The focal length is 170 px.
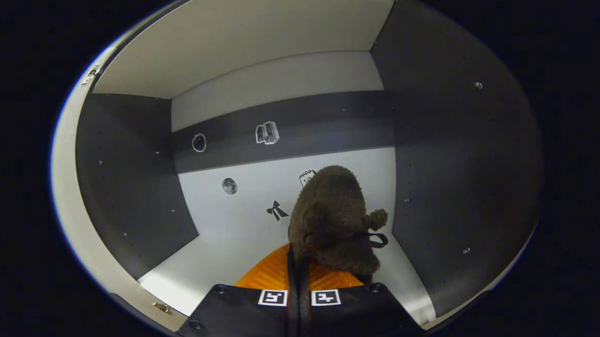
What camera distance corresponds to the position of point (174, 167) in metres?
0.341

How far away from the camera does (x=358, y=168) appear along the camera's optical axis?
0.291 meters

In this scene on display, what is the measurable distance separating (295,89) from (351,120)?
0.125m

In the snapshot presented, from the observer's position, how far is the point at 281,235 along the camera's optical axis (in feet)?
1.100

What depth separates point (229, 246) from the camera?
32.9 cm

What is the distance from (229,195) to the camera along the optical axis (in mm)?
336

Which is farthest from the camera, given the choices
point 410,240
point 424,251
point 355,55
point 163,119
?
point 163,119

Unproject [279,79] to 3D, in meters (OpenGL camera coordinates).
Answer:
(-0.039, 0.197, -0.280)

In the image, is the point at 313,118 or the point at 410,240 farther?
the point at 313,118

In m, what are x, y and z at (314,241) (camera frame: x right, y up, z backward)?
(0.011, -0.058, -0.106)

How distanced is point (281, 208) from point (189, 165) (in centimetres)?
25.1

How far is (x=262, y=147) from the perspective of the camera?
1.009 feet

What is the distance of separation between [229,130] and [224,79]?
14.2 cm

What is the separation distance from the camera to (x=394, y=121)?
0.255m

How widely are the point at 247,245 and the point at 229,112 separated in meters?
0.337

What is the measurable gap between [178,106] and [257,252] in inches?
17.73

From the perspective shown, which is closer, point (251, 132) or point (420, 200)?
point (420, 200)

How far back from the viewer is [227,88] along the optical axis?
295 millimetres

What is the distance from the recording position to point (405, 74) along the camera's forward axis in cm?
16.0

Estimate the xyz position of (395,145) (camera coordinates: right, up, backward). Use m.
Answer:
(0.177, 0.050, -0.271)

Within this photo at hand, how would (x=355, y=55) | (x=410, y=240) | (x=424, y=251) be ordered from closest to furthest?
(x=424, y=251)
(x=410, y=240)
(x=355, y=55)

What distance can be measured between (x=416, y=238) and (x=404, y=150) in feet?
0.532

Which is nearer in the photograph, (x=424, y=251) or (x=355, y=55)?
(x=424, y=251)
